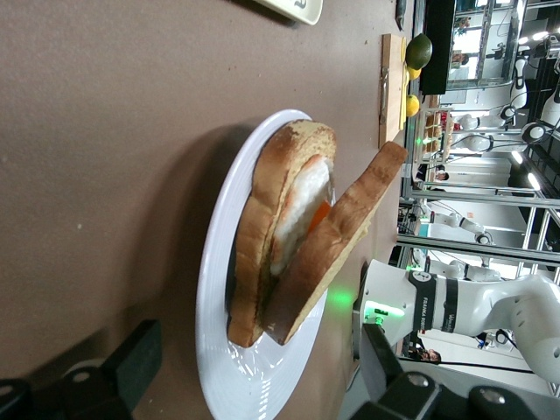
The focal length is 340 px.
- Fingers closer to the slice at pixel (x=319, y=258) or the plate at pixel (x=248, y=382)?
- The slice
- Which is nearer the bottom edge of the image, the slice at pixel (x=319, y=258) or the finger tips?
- The finger tips
